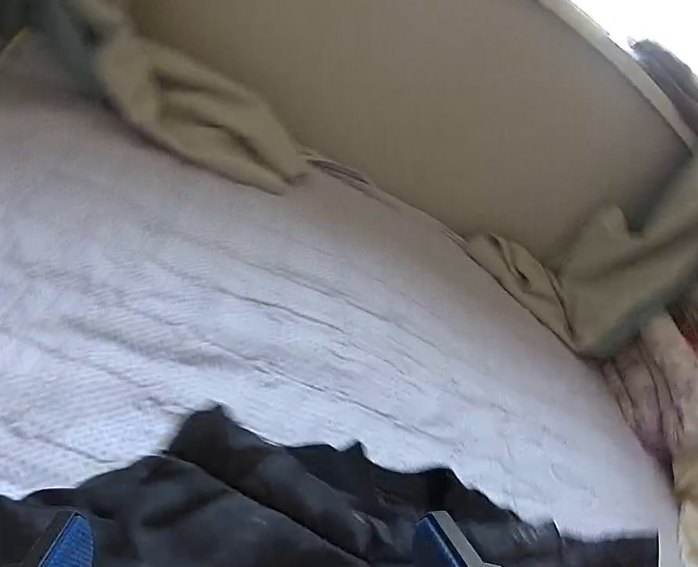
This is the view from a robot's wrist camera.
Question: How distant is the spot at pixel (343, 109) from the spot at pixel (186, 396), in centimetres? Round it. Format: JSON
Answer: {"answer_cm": 69}

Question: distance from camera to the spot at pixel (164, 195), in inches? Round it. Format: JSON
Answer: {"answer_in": 20}

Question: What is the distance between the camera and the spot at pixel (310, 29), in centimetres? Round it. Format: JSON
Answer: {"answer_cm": 77}

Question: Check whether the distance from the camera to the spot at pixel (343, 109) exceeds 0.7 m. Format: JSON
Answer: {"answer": true}

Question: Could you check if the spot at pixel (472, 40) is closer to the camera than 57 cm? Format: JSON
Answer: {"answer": false}

